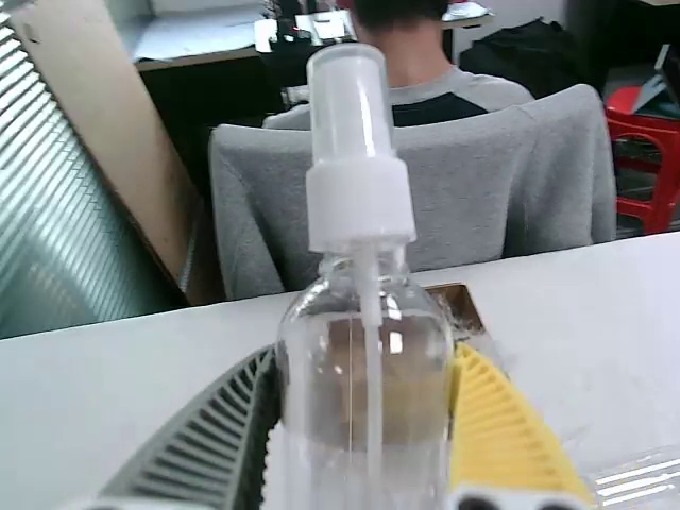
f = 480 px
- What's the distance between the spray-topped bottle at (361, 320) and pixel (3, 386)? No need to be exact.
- 61 centimetres
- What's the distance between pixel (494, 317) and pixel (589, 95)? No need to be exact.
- 27 centimetres
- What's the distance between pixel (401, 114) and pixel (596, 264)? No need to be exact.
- 29 centimetres
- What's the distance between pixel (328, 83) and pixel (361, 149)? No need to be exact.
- 2 centimetres
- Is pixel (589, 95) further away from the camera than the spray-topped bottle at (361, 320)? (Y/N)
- Y
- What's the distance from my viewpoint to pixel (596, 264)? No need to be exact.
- 57 centimetres
